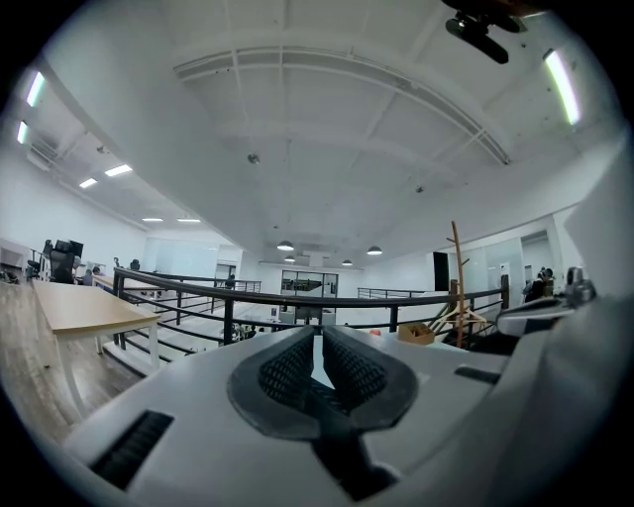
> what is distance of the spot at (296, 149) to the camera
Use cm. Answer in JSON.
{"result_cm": 278.3}
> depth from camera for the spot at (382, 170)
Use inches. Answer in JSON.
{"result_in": 125.2}
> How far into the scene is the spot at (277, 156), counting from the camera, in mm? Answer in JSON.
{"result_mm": 3015}
